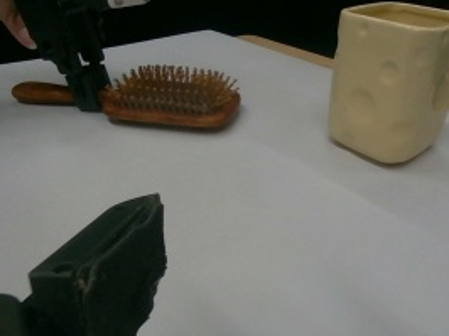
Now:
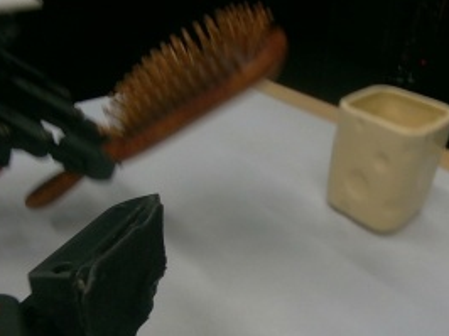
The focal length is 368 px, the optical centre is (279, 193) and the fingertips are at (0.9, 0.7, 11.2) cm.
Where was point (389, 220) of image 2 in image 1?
[398, 147]
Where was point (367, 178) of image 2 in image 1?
[372, 95]
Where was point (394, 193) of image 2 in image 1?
[404, 111]
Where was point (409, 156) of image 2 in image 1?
[422, 60]
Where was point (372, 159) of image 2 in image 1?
[378, 71]
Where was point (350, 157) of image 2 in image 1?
[352, 76]
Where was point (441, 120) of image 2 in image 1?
out of view
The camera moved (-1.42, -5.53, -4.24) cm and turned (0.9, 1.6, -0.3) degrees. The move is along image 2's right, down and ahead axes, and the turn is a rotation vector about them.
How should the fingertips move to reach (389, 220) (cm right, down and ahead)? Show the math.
Same point in image 1: (398, 147)
Lens distortion: small
With the camera's turn undone = (398, 147) rotated by (-0.9, -1.6, 0.3) degrees = (387, 154)
Parallax in y = 154 - 220 = -66 px
Pixels from centre = 154 - 193 = -39 px
Depth = (focal length * move down - pixels from centre * move ahead) / parallax = (368 * (-5.53) - (-39) * (-4.24)) / (-66) = (-2035.04 - 165.36) / (-66) = -2200.4 / (-66) = 33.3 cm
Right of the camera = (x - centre x) * depth / focal length = (389 - 279) * 33.3 / 368 = 10.0 cm
Down from the camera = (y - centre y) * depth / focal length = (220 - 193) * 33.3 / 368 = 2.4 cm
From the fingertips = (right, down, depth) - fingertips = (10.0, 2.4, 33.3) - (0.9, 0.7, 11.2) = (9.1, 1.7, 22.1) cm
Between the fingers? no
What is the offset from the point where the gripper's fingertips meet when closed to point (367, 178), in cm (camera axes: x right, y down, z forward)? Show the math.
Same point in image 1: (372, 95)
Lens distortion: small
With the camera's turn undone = (372, 95) rotated by (-0.9, -1.6, 0.3) degrees = (361, 102)
Parallax in y = 102 - 178 = -76 px
Pixels from centre = 102 - 193 = -91 px
Depth = (focal length * move down - pixels from centre * move ahead) / parallax = (368 * (-5.53) - (-91) * (-4.24)) / (-76) = (-2035.04 - 385.84) / (-76) = -2420.88 / (-76) = 31.9 cm
Right of the camera = (x - centre x) * depth / focal length = (367 - 279) * 31.9 / 368 = 7.6 cm
Down from the camera = (y - centre y) * depth / focal length = (178 - 193) * 31.9 / 368 = -1.3 cm
From the fingertips = (right, down, depth) - fingertips = (7.6, -1.3, 31.9) - (0.9, 0.7, 11.2) = (6.7, -2.0, 20.7) cm
Between the fingers? no
